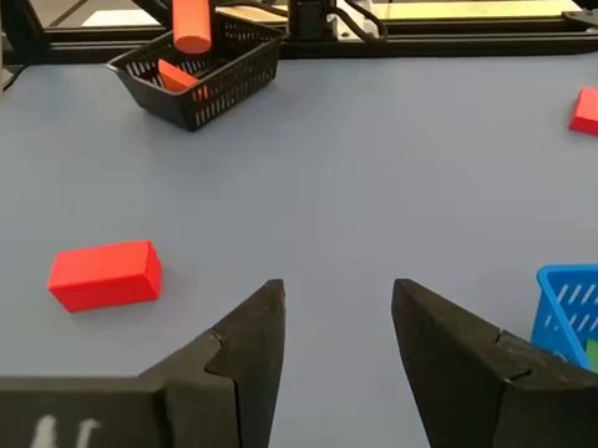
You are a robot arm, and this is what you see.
If only the right half of the picture were kept, would the red block at <105, 275> be cropped out? -> Yes.
For someone facing the lens head-on, which arm, left or right, would have to reach across their body to touch the red block at <105, 275>? -> Left.
